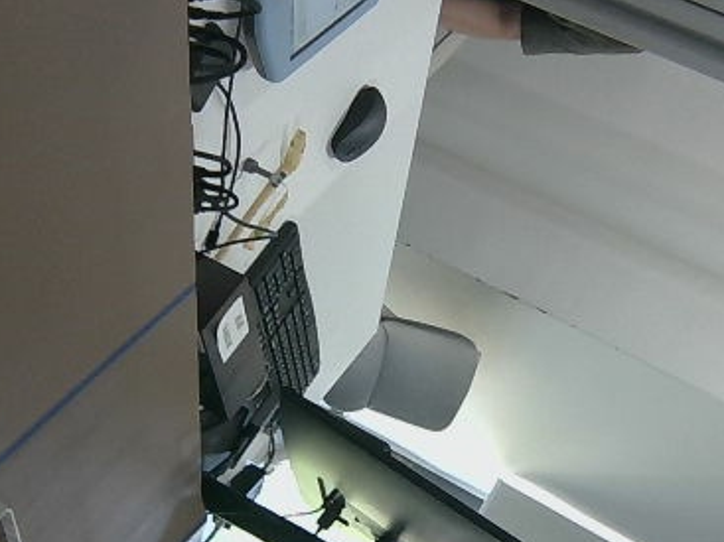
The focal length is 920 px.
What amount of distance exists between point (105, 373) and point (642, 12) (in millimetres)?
531

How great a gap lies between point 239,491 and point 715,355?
1510 mm

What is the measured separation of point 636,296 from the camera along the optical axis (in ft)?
7.84

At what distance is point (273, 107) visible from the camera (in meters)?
1.05

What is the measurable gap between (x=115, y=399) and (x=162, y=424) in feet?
0.45

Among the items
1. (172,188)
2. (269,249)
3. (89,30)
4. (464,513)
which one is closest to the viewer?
(89,30)

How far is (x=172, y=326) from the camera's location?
2.775 ft

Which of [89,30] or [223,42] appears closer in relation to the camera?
[89,30]

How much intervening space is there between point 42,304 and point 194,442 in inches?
17.82

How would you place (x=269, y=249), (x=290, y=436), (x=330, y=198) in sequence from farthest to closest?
(x=330, y=198), (x=269, y=249), (x=290, y=436)

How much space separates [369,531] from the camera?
118.4 centimetres

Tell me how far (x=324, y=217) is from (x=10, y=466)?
2.375ft

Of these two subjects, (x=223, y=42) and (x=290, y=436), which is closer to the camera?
(x=223, y=42)

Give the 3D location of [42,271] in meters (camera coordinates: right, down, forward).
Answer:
(-0.212, 0.000, 0.624)

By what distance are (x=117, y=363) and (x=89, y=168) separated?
0.23 m

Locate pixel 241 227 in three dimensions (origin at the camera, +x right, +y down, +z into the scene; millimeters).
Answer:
(-145, -52, 1120)

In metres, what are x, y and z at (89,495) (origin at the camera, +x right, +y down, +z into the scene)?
(-0.256, 0.212, 0.869)

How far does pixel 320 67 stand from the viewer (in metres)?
1.10

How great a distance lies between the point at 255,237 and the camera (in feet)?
3.77

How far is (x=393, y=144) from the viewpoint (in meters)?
1.50

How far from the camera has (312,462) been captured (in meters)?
1.12

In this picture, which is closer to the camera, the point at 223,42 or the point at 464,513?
the point at 223,42

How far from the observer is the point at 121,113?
613 mm
